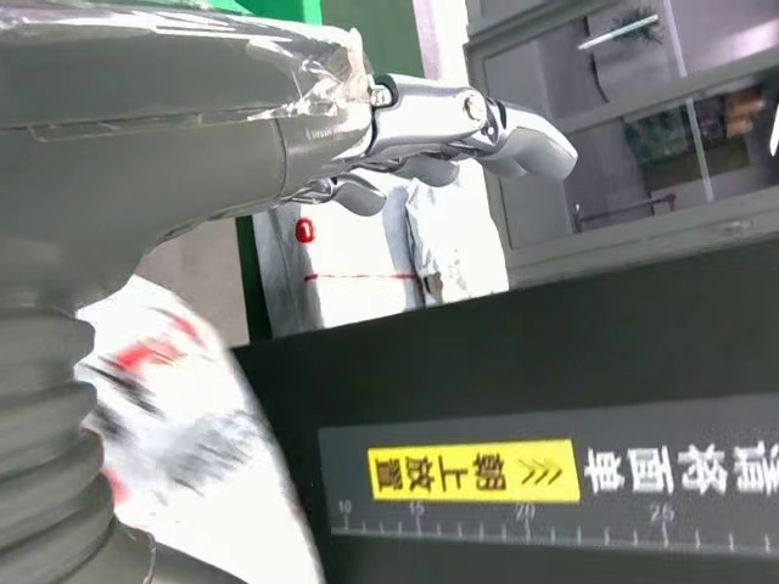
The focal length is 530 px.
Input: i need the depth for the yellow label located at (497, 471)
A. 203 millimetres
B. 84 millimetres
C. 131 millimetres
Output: A
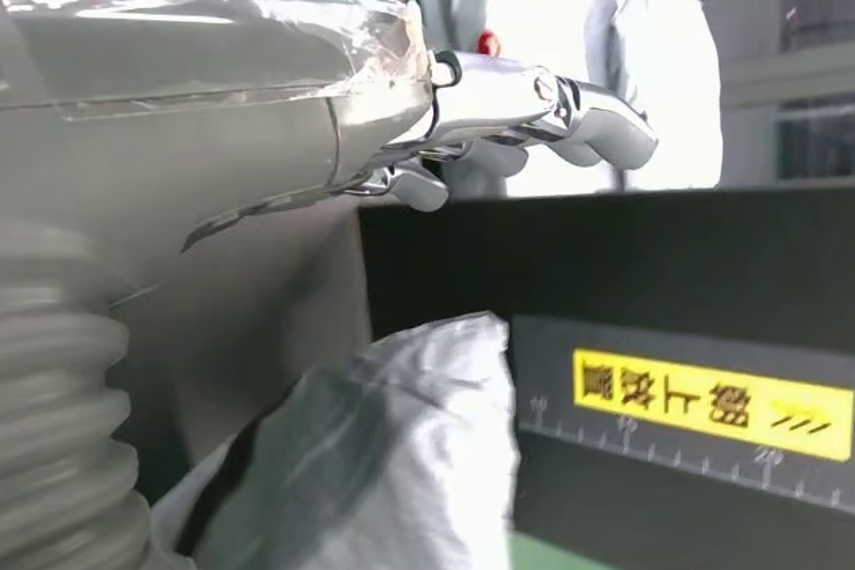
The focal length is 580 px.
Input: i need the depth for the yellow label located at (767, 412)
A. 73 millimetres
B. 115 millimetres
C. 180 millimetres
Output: C
